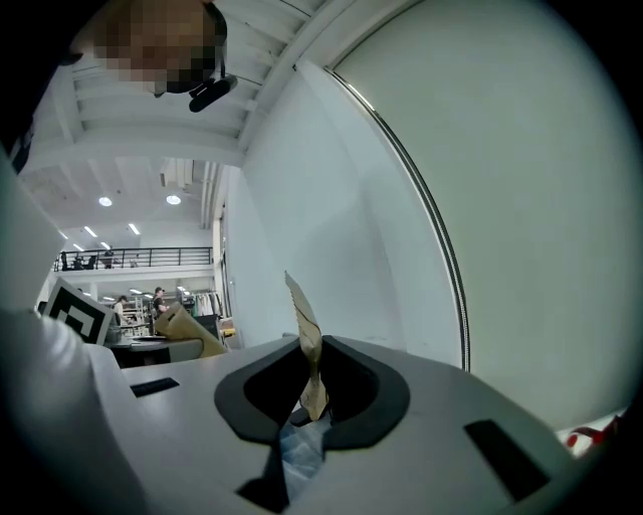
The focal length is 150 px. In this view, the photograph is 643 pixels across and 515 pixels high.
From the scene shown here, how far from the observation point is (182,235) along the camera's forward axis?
498.4cm

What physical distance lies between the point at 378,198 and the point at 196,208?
7.79 m

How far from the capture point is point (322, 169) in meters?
0.50

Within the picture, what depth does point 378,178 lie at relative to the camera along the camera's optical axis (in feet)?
1.03

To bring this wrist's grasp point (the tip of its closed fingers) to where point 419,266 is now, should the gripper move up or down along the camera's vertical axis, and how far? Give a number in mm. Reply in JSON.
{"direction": "up", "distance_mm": 38}

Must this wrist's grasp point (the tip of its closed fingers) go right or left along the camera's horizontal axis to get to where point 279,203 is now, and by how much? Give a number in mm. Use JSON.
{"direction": "left", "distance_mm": 201}

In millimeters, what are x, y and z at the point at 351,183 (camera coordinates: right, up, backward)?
(89, 214, -404)

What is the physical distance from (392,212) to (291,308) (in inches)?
22.09

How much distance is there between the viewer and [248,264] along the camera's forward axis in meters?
1.20

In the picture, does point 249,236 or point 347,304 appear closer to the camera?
point 347,304

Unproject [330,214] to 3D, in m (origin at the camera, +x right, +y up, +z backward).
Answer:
(0.032, 0.138, -0.473)

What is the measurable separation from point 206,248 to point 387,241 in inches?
283.17

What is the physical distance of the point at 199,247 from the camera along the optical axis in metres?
5.36

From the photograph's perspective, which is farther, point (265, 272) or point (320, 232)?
point (265, 272)

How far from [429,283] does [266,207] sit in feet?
2.97

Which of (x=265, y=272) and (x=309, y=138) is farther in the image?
(x=265, y=272)

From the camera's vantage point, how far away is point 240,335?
1.72 meters

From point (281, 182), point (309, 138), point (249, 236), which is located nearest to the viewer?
point (309, 138)

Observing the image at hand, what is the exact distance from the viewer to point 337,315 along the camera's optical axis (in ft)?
1.46

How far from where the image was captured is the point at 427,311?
0.24 metres

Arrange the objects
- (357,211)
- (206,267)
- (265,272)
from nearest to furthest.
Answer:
(357,211)
(265,272)
(206,267)

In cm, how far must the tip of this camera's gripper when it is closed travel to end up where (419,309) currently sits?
25.0

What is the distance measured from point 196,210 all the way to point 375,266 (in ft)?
25.50

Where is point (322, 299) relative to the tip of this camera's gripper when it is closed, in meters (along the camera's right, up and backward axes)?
(0.014, -0.086, -0.393)

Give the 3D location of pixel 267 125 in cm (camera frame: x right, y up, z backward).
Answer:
(-42.3, 107.7, -95.9)

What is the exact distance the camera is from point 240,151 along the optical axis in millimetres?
1294

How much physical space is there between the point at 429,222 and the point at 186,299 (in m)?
2.75
